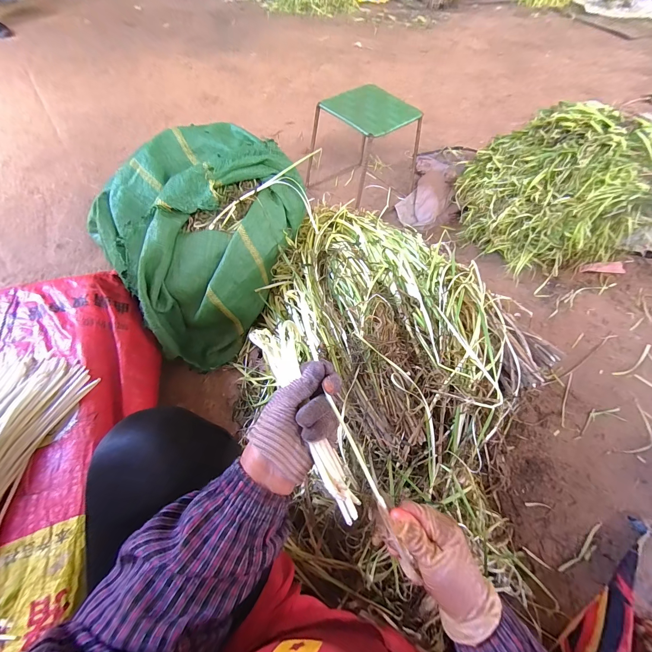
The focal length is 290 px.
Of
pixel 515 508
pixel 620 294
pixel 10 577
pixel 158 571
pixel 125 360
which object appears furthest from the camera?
pixel 620 294

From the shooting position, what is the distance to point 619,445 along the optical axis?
2.353 ft

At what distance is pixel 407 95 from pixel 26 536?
238.1cm

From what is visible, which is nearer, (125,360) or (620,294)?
(125,360)

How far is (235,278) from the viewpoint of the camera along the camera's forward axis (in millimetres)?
648

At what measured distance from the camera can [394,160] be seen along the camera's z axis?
4.461 feet

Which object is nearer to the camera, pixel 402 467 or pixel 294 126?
pixel 402 467

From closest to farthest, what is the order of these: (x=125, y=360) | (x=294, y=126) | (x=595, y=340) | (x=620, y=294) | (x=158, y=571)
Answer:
(x=158, y=571)
(x=125, y=360)
(x=595, y=340)
(x=620, y=294)
(x=294, y=126)

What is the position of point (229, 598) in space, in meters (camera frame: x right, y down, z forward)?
(-0.081, 0.228, 0.240)

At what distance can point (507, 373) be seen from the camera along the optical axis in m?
0.547

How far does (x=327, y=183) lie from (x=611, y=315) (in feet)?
3.626

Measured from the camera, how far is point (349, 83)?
1.807m

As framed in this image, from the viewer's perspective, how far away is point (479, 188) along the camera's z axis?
0.986 metres

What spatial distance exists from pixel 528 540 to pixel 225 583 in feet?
2.205

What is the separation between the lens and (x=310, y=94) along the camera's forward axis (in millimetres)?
1690

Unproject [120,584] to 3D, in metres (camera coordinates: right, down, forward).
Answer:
(-0.172, 0.216, 0.240)

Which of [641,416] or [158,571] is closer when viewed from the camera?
[158,571]

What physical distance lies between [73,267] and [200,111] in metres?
1.162

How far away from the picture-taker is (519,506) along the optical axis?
24.91 inches

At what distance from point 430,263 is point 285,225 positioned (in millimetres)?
347

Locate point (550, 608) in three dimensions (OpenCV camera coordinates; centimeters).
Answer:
(43.0, 54.1, 54.9)

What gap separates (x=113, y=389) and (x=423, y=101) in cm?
214.8

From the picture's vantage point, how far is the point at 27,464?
0.433 m
